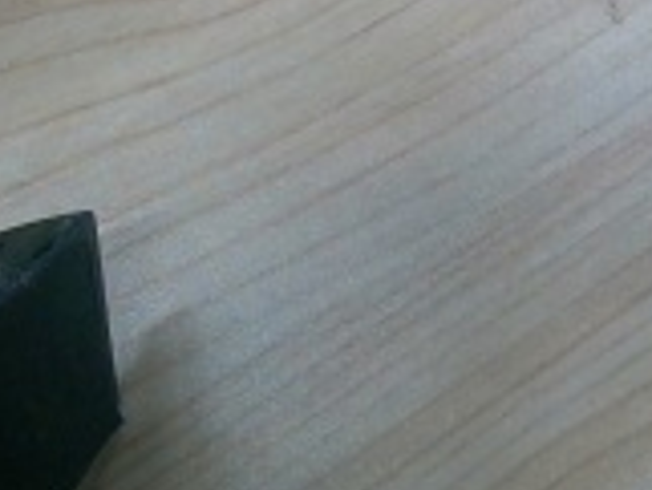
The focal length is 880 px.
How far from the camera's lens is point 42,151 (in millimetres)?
116

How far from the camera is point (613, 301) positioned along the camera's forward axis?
98mm

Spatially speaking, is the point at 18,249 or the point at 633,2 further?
the point at 633,2

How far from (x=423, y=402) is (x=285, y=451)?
0.051ft

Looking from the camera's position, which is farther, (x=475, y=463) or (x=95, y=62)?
(x=95, y=62)

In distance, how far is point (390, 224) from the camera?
0.346 feet

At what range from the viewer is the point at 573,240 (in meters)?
0.102

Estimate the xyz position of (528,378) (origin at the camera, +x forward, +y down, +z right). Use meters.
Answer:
(0.096, 0.015, 0.023)

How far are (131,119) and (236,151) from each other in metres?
0.015

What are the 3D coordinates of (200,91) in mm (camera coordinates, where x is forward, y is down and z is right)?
(117, -20, -16)

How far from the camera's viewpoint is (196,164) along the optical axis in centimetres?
11.2

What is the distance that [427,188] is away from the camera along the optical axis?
107 mm

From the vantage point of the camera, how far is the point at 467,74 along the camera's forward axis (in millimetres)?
113

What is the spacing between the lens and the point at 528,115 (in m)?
0.109

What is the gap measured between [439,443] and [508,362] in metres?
0.012

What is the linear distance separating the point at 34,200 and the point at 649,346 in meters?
0.076

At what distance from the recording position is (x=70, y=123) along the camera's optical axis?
4.60 inches

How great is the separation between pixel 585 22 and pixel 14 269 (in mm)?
77

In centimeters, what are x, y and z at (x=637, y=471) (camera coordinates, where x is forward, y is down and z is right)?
(9.0, 2.4, 3.3)

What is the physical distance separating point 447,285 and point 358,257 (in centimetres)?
1.1
